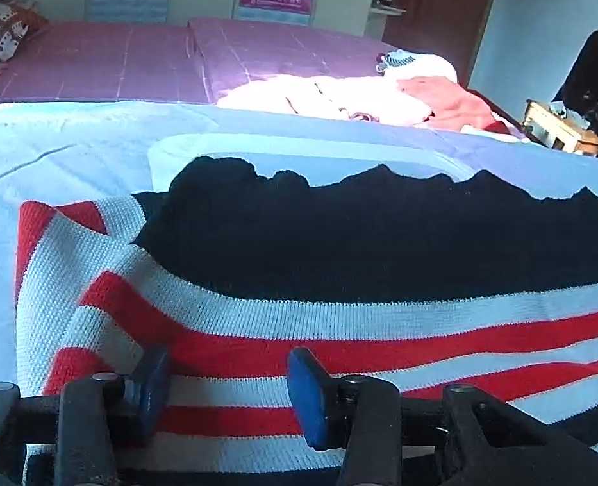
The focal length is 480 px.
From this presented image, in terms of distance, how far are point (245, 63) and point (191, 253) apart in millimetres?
1187

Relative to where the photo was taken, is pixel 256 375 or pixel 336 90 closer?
pixel 256 375

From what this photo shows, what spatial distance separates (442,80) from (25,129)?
135.0 centimetres

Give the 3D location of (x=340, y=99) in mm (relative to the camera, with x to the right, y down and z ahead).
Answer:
(107, -352, 1150)

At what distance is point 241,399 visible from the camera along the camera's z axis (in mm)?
153

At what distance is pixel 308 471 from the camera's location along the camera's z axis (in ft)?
0.449

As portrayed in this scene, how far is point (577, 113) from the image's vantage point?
234.8 cm

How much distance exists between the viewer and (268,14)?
7.634ft

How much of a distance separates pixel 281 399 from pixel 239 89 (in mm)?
1044

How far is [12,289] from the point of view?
0.180 meters

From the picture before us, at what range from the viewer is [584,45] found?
2323mm

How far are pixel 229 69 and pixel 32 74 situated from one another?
0.546m

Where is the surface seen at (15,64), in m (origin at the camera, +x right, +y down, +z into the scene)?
(-0.802, -0.526, 1.147)

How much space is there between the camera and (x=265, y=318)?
7.33 inches

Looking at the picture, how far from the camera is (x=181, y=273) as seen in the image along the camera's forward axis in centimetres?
18.8

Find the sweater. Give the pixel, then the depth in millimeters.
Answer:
[357,313], 199 millimeters

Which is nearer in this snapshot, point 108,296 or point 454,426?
point 454,426

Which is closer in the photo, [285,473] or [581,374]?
[285,473]
